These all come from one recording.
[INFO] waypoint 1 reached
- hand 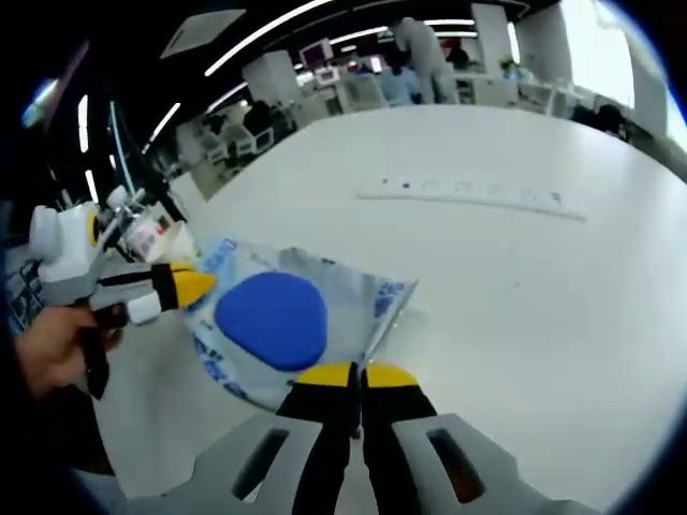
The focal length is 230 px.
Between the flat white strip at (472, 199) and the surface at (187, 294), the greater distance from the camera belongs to the flat white strip at (472, 199).
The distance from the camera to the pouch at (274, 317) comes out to 6.1 inches.
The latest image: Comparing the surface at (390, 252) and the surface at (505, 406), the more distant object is the surface at (390, 252).
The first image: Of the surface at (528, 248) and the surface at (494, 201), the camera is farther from the surface at (494, 201).
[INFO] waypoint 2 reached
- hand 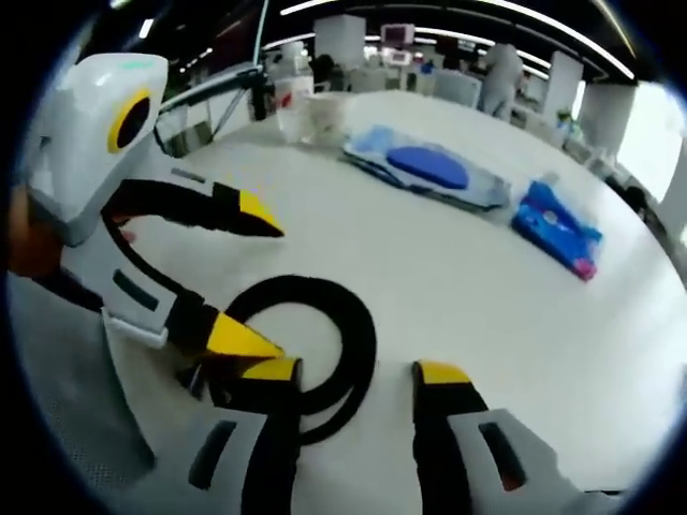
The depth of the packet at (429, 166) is 9.8 inches.
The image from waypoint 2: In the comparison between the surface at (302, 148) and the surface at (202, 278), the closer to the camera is the surface at (202, 278).
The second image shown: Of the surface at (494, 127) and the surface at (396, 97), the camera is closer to the surface at (494, 127).
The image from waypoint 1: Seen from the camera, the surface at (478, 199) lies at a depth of 8.7 inches.
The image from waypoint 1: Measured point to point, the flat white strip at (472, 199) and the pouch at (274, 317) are 9.1 inches apart.
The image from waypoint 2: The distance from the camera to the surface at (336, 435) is 3.8 inches.
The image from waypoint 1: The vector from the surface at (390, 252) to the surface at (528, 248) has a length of 5.2 inches.
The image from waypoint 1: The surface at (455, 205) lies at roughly 8.7 inches from the camera.
